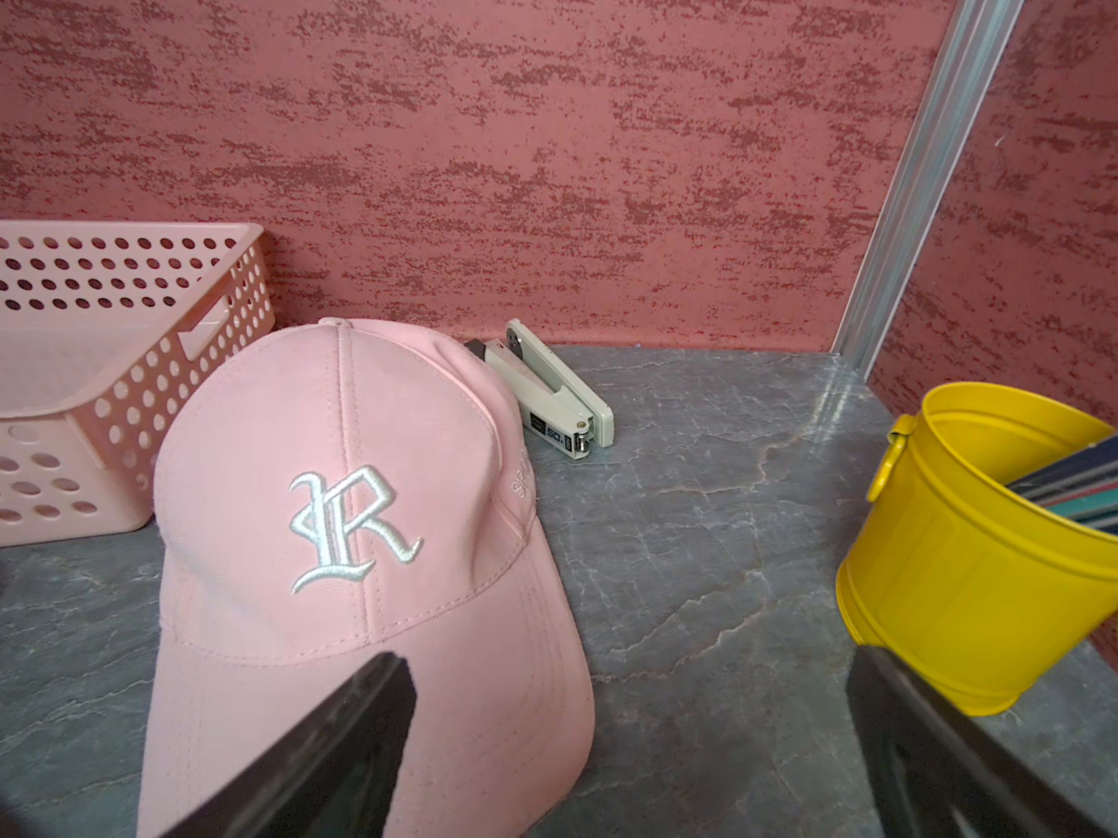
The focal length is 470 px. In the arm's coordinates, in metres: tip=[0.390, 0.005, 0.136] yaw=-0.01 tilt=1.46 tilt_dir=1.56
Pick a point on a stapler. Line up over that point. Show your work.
Stapler: pixel (565, 411)
Spot straight below the gripper: below the picture
Error right in the picture ≈ -0.038 m
Error up in the picture ≈ 0.223 m
Picture right, in the arm's axes = (cos(yaw), sin(yaw)) = (cos(-0.01), sin(-0.01)) = (1.000, -0.010)
Picture up, in the arm's axes = (-sin(yaw), cos(yaw)) = (0.010, 1.000)
Move = error right * picture right + error up * picture up = -0.038 * (1.000, -0.010) + 0.223 * (0.010, 1.000) = (-0.036, 0.223) m
Goal = tip + move = (0.390, 0.005) + (-0.036, 0.223) = (0.354, 0.228) m
Distance to move = sqrt((-0.036)^2 + 0.223^2) = 0.226 m
Already lined up (within 0.02 m)? 0.226 >= 0.02, so no
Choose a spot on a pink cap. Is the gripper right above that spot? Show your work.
Pink cap: pixel (346, 490)
Spot straight below the gripper: below the picture
Error right in the picture ≈ -0.106 m
Error up in the picture ≈ 0.082 m
Picture right, in the arm's axes = (cos(yaw), sin(yaw)) = (cos(-0.01), sin(-0.01)) = (1.000, -0.010)
Picture up, in the arm's axes = (-sin(yaw), cos(yaw)) = (0.010, 1.000)
Move = error right * picture right + error up * picture up = -0.106 * (1.000, -0.010) + 0.082 * (0.010, 1.000) = (-0.105, 0.083) m
Goal = tip + move = (0.390, 0.005) + (-0.105, 0.083) = (0.285, 0.088) m
Distance to move = sqrt((-0.105)^2 + 0.083^2) = 0.134 m
Lined up (within 0.02 m)? 0.134 >= 0.02, so no
